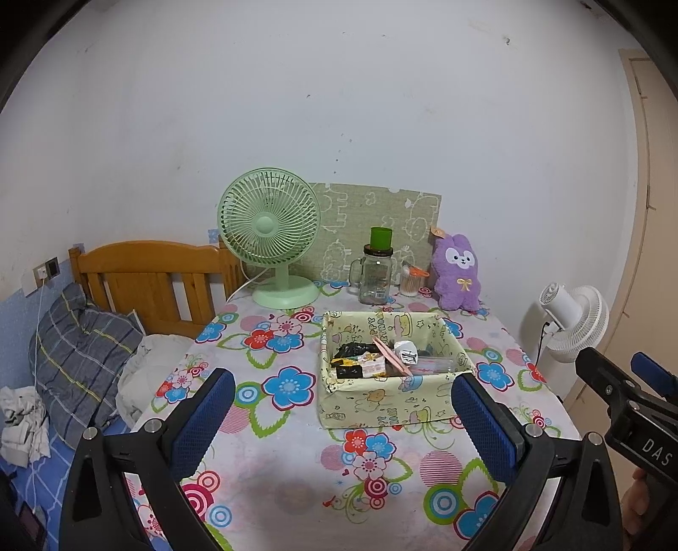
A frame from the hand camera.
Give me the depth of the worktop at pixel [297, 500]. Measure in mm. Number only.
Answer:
219
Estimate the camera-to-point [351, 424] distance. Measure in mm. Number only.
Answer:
306
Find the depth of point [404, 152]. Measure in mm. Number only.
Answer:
613
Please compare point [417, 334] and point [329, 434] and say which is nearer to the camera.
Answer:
point [329, 434]
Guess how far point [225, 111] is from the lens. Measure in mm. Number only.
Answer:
551
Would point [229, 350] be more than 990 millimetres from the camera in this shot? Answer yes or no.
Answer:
no
